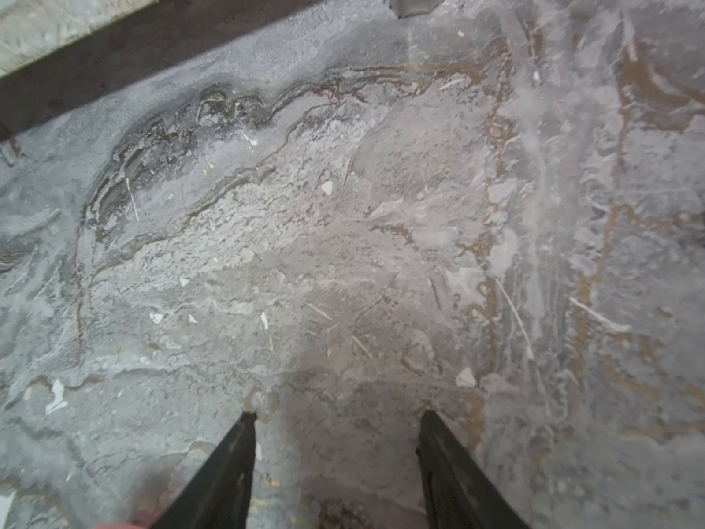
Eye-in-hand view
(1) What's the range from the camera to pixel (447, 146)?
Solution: 4.9 in
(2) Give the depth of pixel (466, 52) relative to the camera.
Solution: 5.2 in
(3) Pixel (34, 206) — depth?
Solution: 6.8 in
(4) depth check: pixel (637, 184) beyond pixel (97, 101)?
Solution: no
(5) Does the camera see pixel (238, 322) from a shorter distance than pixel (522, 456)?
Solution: no
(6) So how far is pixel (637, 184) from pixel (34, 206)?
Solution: 11.8 in
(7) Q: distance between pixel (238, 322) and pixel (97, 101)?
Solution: 6.9 in
